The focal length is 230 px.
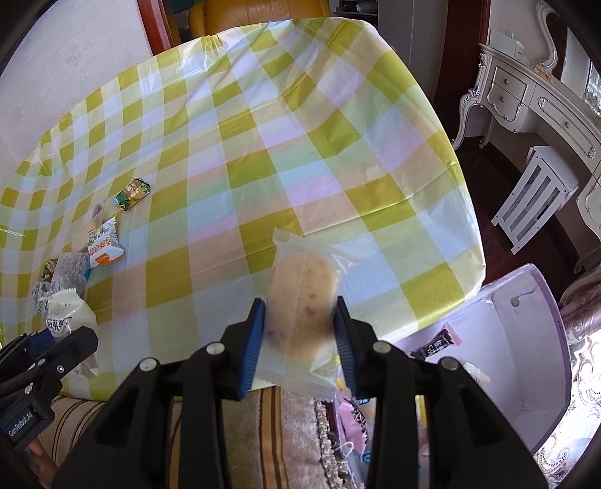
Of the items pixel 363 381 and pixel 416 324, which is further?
pixel 416 324

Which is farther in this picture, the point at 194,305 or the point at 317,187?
the point at 317,187

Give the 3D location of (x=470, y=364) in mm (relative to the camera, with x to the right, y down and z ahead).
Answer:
(241, 164, 229)

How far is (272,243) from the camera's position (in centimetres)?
20.8

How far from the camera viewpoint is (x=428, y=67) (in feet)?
3.68

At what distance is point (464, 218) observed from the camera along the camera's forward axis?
0.18 metres

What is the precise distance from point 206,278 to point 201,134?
258 millimetres

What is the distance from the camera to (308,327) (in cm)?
11.0

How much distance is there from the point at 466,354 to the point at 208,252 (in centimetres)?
36.6

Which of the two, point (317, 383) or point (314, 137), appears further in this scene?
point (314, 137)

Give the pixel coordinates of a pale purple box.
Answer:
[541, 339]

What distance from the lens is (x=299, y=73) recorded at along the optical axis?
29.3 centimetres

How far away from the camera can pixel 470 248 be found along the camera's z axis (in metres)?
0.18

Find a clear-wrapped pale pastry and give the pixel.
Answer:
[301,305]

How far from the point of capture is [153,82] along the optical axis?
352 millimetres

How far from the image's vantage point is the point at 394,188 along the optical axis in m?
0.22

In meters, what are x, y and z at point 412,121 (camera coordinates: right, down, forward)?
(0.117, -0.130, 0.192)

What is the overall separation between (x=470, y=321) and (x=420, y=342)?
0.10 m

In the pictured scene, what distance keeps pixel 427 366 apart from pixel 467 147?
1.79 meters
